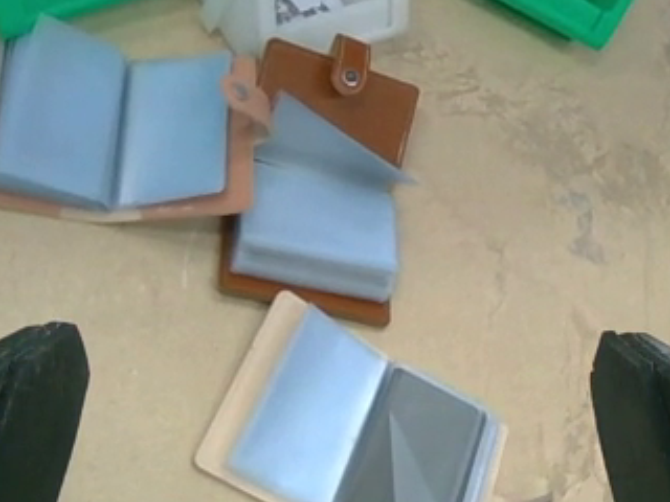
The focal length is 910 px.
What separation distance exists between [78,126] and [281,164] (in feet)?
0.373

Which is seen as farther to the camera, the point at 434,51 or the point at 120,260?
the point at 434,51

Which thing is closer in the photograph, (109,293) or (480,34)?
(109,293)

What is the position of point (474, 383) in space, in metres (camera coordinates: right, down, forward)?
(0.083, 0.078, 0.538)

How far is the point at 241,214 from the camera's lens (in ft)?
1.627

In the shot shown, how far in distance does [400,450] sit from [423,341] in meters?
0.077

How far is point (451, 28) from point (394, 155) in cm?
15.3

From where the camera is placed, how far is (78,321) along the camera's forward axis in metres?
0.459

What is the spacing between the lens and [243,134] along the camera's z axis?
1.611 ft

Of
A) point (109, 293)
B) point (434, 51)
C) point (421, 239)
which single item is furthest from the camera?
point (434, 51)

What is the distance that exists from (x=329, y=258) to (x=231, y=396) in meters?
0.093

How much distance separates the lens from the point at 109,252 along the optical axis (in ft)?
1.573

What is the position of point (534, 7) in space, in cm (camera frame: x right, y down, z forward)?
(14.8, -18.1, 65.3)

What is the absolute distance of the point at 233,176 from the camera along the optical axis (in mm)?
482

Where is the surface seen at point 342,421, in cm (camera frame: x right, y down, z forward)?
(0.5, 8.9, 48.4)

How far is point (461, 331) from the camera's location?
21.62 inches

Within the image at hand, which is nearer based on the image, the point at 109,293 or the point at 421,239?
the point at 109,293

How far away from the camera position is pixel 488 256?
22.88 inches

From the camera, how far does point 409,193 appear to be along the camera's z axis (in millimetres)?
576

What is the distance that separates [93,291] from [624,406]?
376mm

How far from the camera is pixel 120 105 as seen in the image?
501mm

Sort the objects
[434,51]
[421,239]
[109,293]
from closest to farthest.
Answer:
1. [109,293]
2. [421,239]
3. [434,51]

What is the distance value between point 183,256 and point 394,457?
0.510ft
